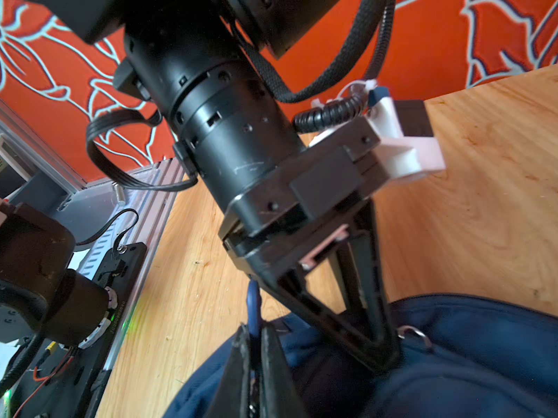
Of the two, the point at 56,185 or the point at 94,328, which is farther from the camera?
the point at 56,185

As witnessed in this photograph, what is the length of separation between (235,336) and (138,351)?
226mm

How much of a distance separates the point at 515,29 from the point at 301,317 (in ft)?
1.677

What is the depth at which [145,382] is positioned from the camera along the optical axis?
0.217m

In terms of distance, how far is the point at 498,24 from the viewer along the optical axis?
36.4cm

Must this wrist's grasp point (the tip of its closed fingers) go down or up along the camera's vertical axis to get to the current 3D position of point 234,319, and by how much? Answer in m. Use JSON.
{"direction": "down", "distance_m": 0.057}

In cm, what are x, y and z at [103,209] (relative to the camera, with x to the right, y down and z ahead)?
(-34.3, 0.0, 42.6)

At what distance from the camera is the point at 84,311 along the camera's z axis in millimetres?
233

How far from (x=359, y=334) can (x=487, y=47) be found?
1.560 ft

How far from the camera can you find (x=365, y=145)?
0.338ft

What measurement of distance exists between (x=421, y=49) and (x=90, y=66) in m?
0.535

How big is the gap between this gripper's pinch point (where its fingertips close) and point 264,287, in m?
0.018

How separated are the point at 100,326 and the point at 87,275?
0.114 metres

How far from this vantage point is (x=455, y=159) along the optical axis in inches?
11.58

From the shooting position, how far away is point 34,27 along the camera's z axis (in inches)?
12.44

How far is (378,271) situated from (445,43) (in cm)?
41.4

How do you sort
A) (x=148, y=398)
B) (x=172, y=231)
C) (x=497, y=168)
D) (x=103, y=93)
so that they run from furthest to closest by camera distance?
(x=103, y=93), (x=172, y=231), (x=497, y=168), (x=148, y=398)

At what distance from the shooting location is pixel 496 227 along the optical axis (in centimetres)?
23.5

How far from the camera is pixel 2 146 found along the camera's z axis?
1.281 ft

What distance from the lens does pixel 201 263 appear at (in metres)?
0.290

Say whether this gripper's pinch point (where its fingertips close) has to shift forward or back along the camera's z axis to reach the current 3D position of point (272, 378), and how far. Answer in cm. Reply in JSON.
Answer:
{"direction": "back", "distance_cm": 2.8}

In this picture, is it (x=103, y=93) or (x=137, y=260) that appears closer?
(x=137, y=260)

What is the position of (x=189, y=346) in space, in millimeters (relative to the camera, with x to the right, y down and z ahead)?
(-90, 128, 230)

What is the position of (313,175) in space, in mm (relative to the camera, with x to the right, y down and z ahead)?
(13, -13, 93)

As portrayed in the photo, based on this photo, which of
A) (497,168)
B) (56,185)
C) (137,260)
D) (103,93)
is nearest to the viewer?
(497,168)

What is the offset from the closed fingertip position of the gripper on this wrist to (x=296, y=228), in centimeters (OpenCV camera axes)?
(1.8, -4.0, 0.9)

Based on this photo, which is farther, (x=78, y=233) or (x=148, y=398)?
(x=78, y=233)
